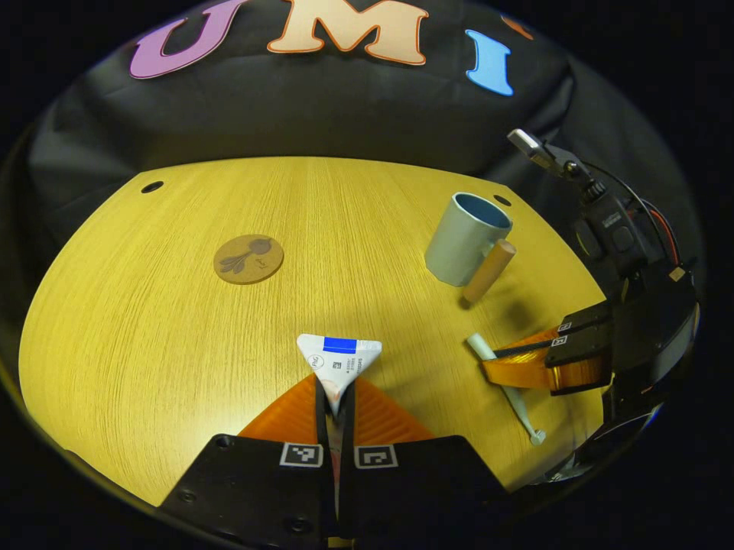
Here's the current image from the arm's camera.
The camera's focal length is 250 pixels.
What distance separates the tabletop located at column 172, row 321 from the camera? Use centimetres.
16.0 centimetres
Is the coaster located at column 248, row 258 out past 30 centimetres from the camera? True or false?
false
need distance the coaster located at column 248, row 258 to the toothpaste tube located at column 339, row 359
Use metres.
0.158 metres
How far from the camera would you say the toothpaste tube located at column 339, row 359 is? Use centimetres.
13.0 centimetres
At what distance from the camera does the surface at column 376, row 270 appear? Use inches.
9.9 inches
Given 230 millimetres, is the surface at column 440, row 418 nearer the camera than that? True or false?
true
